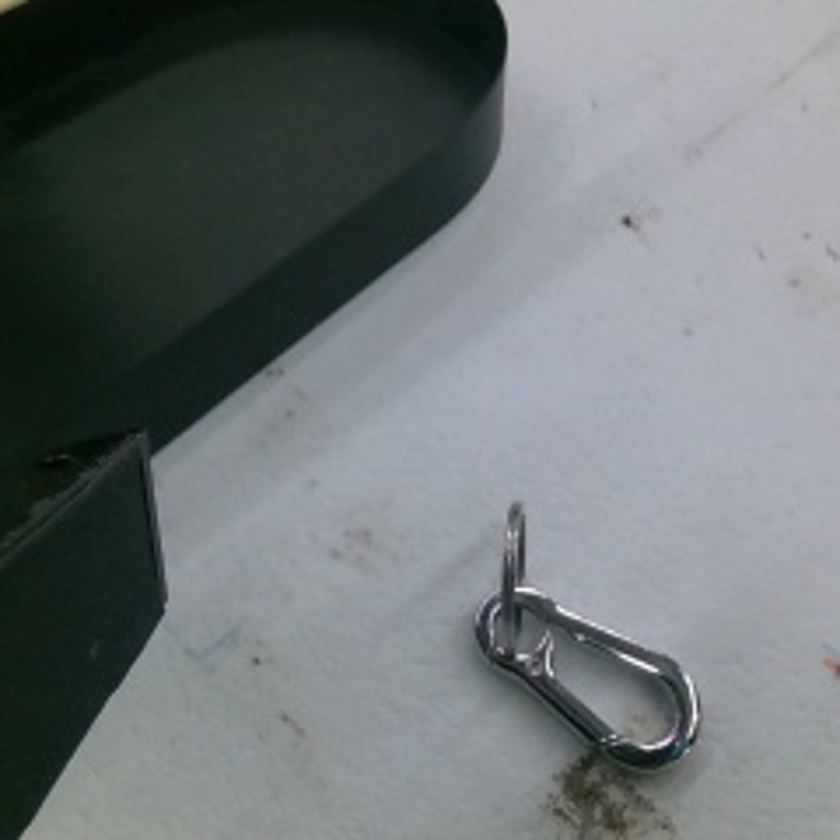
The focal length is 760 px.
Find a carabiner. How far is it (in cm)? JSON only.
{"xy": [530, 666], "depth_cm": 15.5}
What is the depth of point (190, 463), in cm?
18.8
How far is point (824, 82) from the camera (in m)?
0.264
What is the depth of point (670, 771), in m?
0.148
